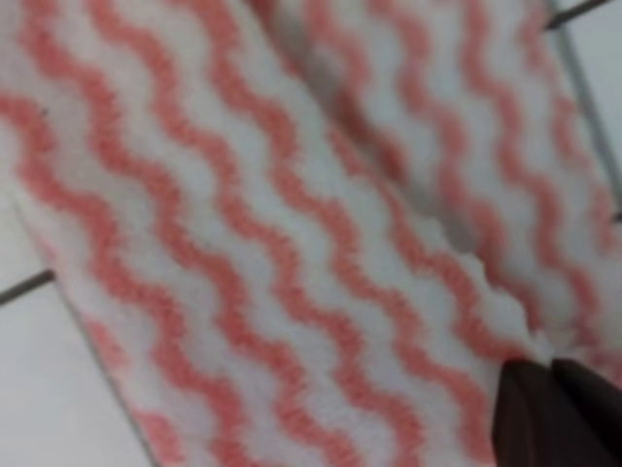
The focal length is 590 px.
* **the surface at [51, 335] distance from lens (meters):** 0.142
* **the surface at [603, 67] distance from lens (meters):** 0.160
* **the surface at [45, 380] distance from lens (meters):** 0.142
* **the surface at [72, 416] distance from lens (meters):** 0.144
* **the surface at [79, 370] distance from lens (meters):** 0.144
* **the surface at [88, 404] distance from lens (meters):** 0.144
